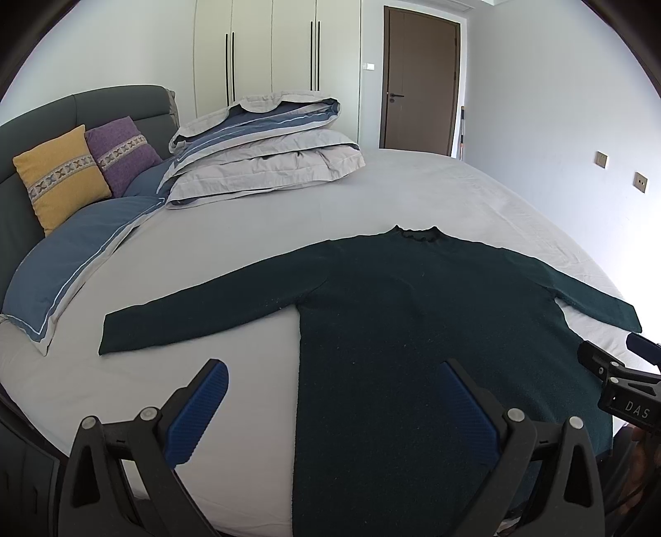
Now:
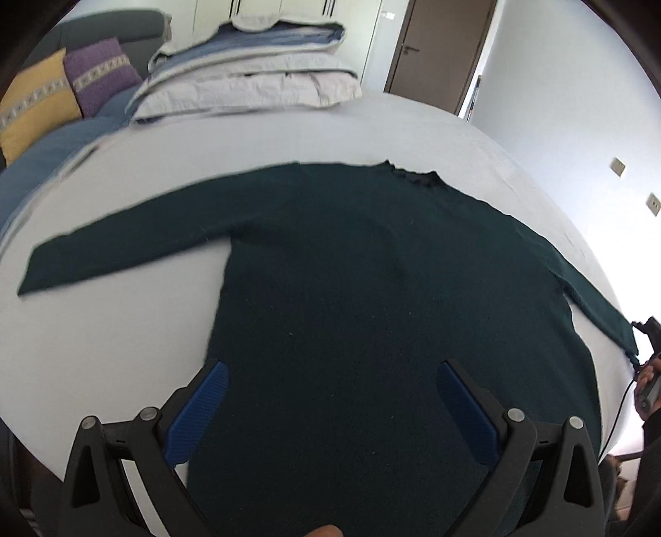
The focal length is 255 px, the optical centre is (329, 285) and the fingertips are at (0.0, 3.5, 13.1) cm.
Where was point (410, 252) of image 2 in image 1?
[424, 297]
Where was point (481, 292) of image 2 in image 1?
[481, 315]
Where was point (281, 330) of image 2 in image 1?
[346, 362]
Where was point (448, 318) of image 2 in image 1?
[457, 337]
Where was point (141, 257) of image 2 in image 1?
[227, 323]
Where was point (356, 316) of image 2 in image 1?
[393, 346]
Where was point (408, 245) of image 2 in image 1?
[422, 292]
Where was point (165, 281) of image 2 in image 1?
[253, 340]
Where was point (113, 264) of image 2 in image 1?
[200, 329]
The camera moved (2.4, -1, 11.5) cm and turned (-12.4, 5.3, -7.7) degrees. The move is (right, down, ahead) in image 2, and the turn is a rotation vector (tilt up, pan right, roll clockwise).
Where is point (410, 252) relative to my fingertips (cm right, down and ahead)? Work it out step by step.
Match in image 1: (424, 297)
Lens distortion: too large to triangulate
Depth ≈ 28.1 cm
Right of the camera ≈ 9.2 cm
Down from the camera ≈ -3.8 cm
From the fingertips = (right, down, depth) − fingertips = (9.2, -3.8, 28.1) − (0.0, 3.5, 13.1) = (9.2, -7.3, 15.0) cm
Between the fingers? no
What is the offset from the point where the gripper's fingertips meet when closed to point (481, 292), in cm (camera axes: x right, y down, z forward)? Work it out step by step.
Match in image 1: (481, 315)
Lens distortion: too large to triangulate
Depth ≈ 26.4 cm
Right of the camera ≈ 18.1 cm
Down from the camera ≈ 0.8 cm
From the fingertips = (right, down, depth) − fingertips = (18.1, 0.8, 26.4) − (0.0, 3.5, 13.1) = (18.1, -2.7, 13.3) cm
Between the fingers? no
